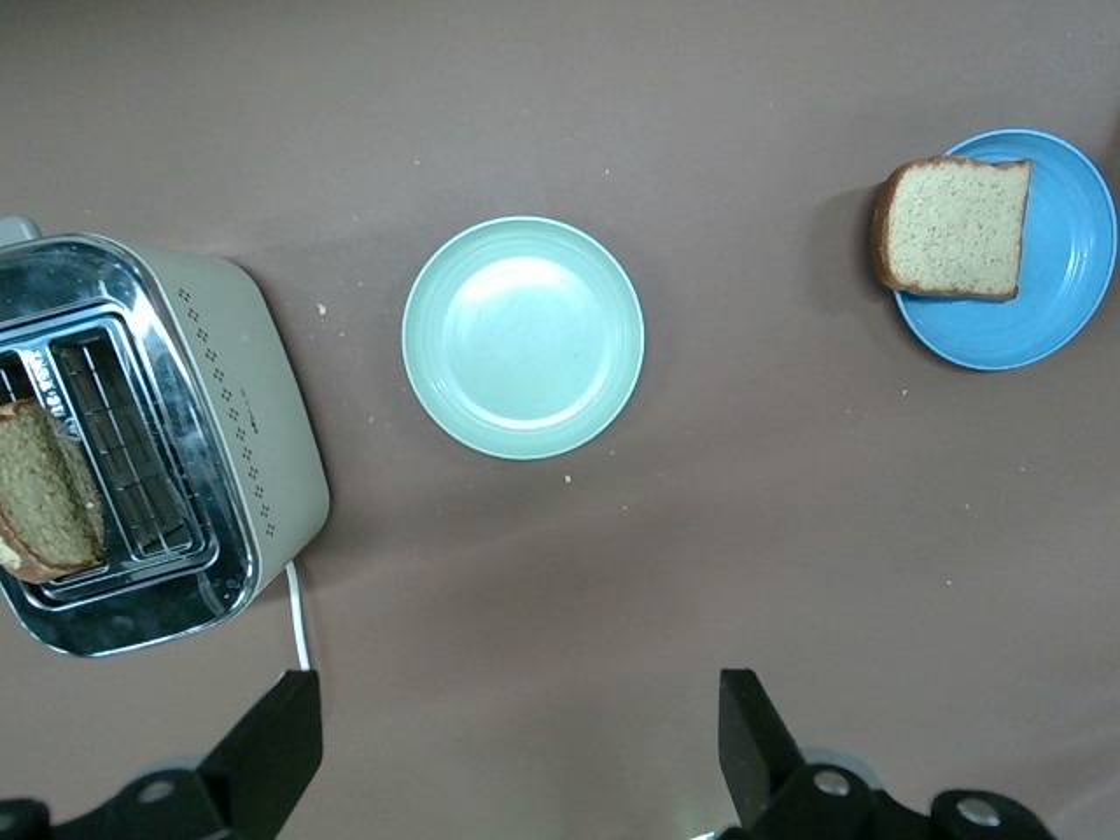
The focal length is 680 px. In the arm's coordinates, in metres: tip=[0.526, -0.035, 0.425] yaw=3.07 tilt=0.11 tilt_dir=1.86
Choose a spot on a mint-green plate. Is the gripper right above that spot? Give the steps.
Mint-green plate: at (522, 333)
Going straight down, the gripper lands at: (534, 406)
Error right in the picture ≈ -0.008 m
Error up in the picture ≈ 0.063 m
Picture right, in the arm's axes = (cos(yaw), sin(yaw)) = (cos(3.07), sin(3.07)) = (-0.997, 0.072)
Picture up, in the arm's axes = (-sin(yaw), cos(yaw)) = (-0.072, -0.997)
Move = error right · picture right + error up · picture up = -0.008 · (-0.997, 0.072) + 0.063 · (-0.072, -0.997) = (0.003, -0.063) m
New position = tip + move = (0.526, -0.035) + (0.003, -0.063) = (0.529, -0.098) m
Length of the move = √(0.003² + (-0.063)²) = 0.063 m
Lined up (within 0.02 m)? 0.063 ≥ 0.02, so no
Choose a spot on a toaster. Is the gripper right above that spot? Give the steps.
Toaster: at (153, 354)
Going straight down, the gripper lands at: (534, 406)
Error right in the picture ≈ -0.219 m
Error up in the picture ≈ 0.064 m
Picture right, in the arm's axes = (cos(yaw), sin(yaw)) = (cos(3.07), sin(3.07)) = (-0.997, 0.072)
Picture up, in the arm's axes = (-sin(yaw), cos(yaw)) = (-0.072, -0.997)
Move = error right · picture right + error up · picture up = -0.219 · (-0.997, 0.072) + 0.064 · (-0.072, -0.997) = (0.214, -0.080) m
New position = tip + move = (0.526, -0.035) + (0.214, -0.080) = (0.740, -0.115) m
Length of the move = √(0.214² + (-0.080)²) = 0.228 m
Lined up (within 0.02 m)? 0.228 ≥ 0.02, so no
